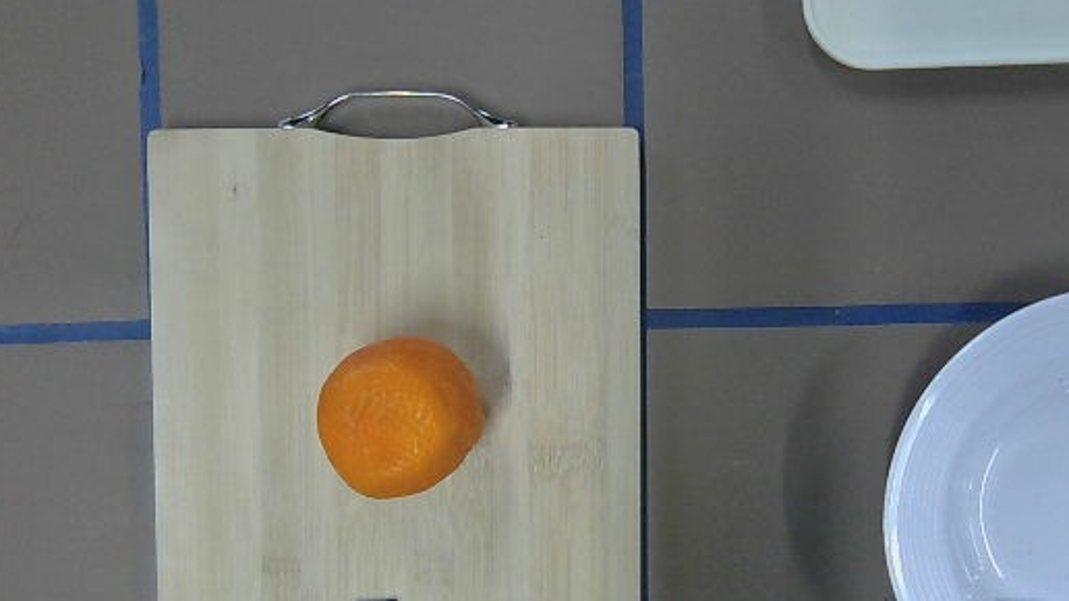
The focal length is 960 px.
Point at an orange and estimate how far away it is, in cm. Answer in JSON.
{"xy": [400, 415], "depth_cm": 41.8}
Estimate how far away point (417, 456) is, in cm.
41.9
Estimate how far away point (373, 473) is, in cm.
42.0
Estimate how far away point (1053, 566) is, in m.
0.484
